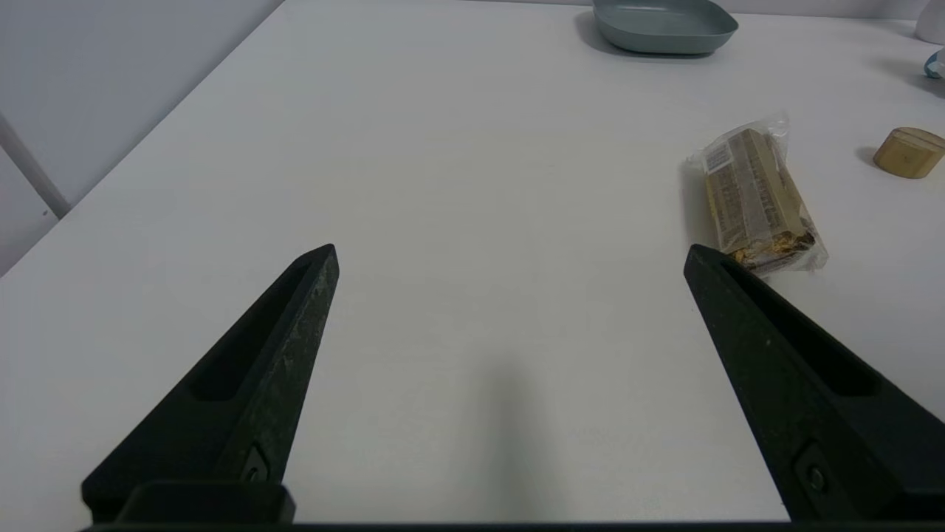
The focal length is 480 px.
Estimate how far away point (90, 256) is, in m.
0.250
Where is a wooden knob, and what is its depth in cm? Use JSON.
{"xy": [910, 152], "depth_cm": 30.5}
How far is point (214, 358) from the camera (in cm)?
8.2
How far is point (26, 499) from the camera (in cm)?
16.5
